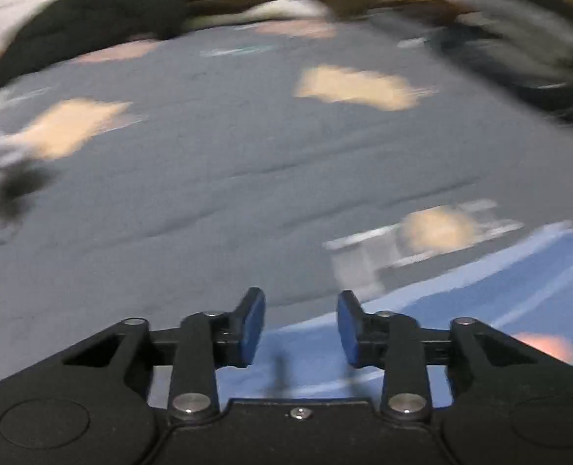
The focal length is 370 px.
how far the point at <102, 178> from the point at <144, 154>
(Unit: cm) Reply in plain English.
The distance of the point at <102, 178> from the point at <144, 154> is about 6.1 cm.
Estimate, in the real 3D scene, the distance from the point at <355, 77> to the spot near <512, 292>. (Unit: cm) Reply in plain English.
As the crow flies, the point at <355, 77> to the spot near <512, 292> is 47.5 cm.
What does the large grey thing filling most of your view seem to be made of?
Fabric
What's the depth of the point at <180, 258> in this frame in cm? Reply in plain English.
The distance between the lens and the point at <180, 258> is 28.3 cm.
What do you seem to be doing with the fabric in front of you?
Probably handling or folding it
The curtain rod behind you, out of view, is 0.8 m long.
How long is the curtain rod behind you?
0.8 m
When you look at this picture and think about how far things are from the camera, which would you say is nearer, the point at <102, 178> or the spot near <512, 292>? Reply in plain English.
Of the point at <102, 178> and the spot near <512, 292>, the one in front from the camera's view is the spot near <512, 292>.
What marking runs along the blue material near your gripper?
Pale, whitish stripes
